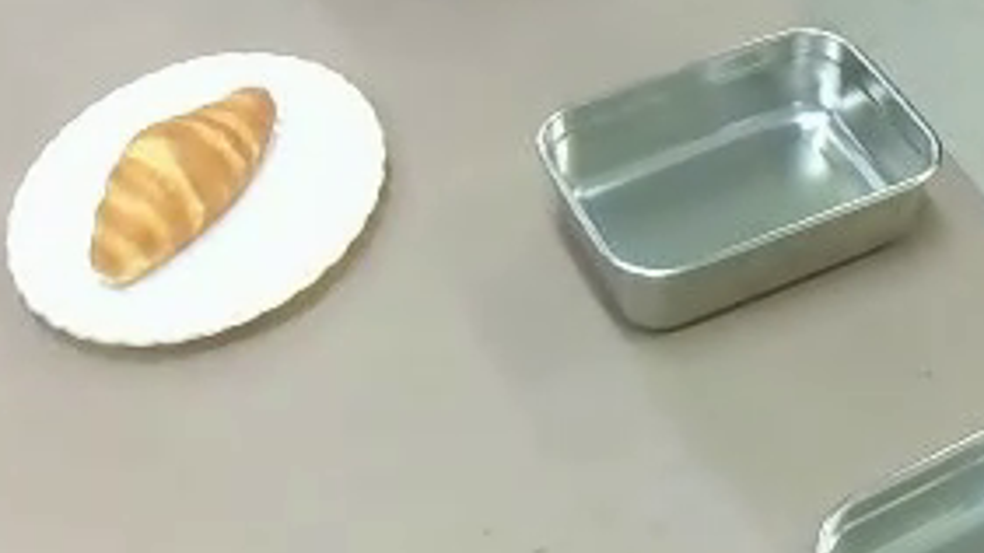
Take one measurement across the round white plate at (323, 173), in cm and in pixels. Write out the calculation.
Actual size ≈ 22.3 cm
Edges: (18, 288), (372, 111)
Apparent size = √((372 − 18)² + (288 − 111)²) = 396 px
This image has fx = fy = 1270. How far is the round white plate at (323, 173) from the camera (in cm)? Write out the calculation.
Depth = focal length × actual size / apparent size = 1270 × 22.3 / 396 = 71.5 cm
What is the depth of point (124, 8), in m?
0.802
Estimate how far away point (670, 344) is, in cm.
61.2
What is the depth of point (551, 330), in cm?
62.3
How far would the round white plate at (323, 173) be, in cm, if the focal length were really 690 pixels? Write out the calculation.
Depth = focal length × actual size / apparent size = 690 × 22.3 / 396 = 38.9 cm
